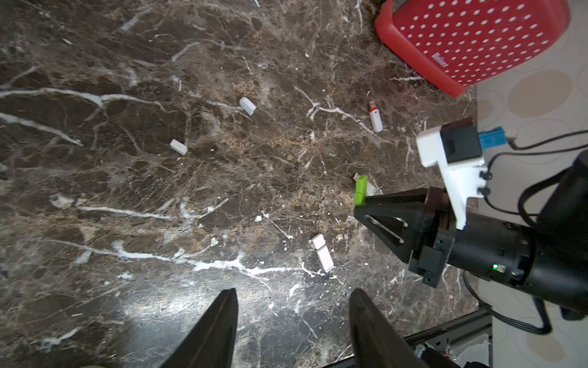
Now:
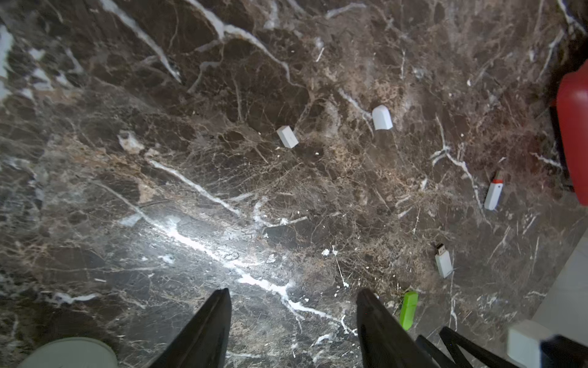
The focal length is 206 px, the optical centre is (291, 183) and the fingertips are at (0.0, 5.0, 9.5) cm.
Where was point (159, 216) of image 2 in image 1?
[106, 245]
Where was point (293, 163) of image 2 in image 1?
[196, 164]
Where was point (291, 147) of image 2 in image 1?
[186, 153]
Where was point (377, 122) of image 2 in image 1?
[247, 109]
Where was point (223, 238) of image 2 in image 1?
[166, 241]
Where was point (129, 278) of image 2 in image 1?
[100, 303]
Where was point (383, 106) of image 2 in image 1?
[243, 97]
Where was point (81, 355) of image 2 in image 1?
out of view
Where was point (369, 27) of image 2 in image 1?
[208, 53]
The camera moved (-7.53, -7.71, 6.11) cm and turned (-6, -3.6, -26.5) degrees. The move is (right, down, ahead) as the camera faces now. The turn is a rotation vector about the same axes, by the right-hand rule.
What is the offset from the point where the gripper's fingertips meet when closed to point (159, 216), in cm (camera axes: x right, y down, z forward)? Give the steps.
Match in image 1: (106, 245)
Lens distortion: small
With the camera's turn undone = (106, 245) rotated by (6, 3.6, 26.5) degrees = (126, 140)
Shift in y = 140 - 216 = -76 px
Pixels from centre = 140 - 183 = -43 px
Depth = (focal length · move down - pixels from centre · move ahead) / shift = (206 · (-7.71) - (-43) · 6.11) / (-76) = (-1588.26 - (-262.73)) / (-76) = -1325.53 / (-76) = 17.4 cm
Right of the camera ≈ -11.1 cm
Down from the camera ≈ 2.6 cm
From the fingertips = (right, down, depth) - fingertips = (-11.1, 2.6, 17.4) - (0.0, 5.0, 9.5) = (-11.1, -2.4, 7.9) cm
If I closed now, would that point be between the fingertips? no
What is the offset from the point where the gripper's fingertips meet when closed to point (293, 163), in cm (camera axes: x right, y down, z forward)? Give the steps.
Match in image 1: (196, 164)
Lens distortion: small
With the camera's turn undone = (196, 164) rotated by (6, 3.6, 26.5) degrees = (232, 106)
Shift in x = 232 - 293 = -61 px
Pixels from centre = 232 - 291 = -59 px
Depth = (focal length · move right - pixels from centre · move ahead) / shift = (206 · (-7.53) - (-59) · 6.11) / (-61) = (-1551.18 - (-360.49)) / (-61) = -1190.69 / (-61) = 19.5 cm
Right of the camera = (x - centre x) · depth / focal length = (293 - 291) · 19.5 / 206 = 0.2 cm
Down from the camera = (y - centre y) · depth / focal length = (163 - 183) · 19.5 / 206 = -1.9 cm
From the fingertips = (right, down, depth) - fingertips = (0.2, -1.9, 19.5) - (0.0, 5.0, 9.5) = (0.2, -6.9, 10.0) cm
If I closed now, would that point be between the fingertips? no
